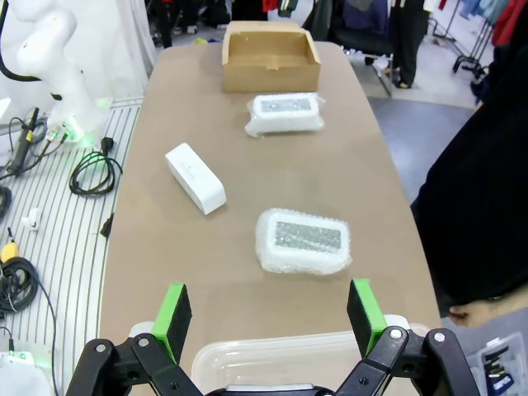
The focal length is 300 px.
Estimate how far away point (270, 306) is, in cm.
46.7
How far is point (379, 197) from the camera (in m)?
0.58
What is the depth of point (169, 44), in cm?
202.6
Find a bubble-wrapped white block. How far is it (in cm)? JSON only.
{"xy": [295, 241], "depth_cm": 45.8}
